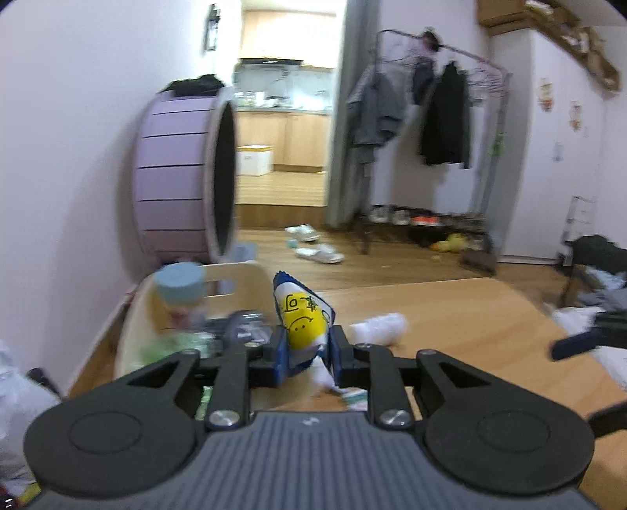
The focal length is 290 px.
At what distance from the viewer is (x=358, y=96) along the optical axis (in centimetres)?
148.5

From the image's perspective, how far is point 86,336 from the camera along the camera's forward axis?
0.726m

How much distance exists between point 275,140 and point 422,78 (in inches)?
82.79

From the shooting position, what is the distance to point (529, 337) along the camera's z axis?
1.069 ft

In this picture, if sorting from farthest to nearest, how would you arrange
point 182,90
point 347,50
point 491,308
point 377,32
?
point 347,50, point 377,32, point 182,90, point 491,308

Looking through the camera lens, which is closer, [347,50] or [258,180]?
[347,50]

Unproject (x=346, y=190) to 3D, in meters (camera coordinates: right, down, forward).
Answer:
(0.247, -0.485, 1.901)

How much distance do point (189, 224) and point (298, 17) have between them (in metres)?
3.405

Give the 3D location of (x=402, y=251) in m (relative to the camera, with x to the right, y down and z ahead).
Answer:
(0.620, -0.083, 1.891)

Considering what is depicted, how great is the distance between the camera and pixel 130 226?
1.047 meters

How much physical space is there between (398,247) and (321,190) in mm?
989

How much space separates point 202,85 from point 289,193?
4.699 ft

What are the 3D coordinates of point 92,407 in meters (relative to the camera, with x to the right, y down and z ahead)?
(-0.054, 0.036, 0.051)

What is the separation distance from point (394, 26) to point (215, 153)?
1.543m

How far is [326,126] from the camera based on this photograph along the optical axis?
3.165 meters

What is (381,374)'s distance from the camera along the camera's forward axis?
0.085 meters

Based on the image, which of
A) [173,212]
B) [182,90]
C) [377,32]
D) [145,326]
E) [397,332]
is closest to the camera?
[145,326]

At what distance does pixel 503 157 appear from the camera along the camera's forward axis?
169.8cm

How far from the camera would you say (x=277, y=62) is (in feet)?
9.697

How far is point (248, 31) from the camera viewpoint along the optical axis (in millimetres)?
2710

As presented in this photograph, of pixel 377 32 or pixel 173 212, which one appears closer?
pixel 173 212

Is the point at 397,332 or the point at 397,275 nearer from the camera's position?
the point at 397,332

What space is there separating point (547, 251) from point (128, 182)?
9.359ft
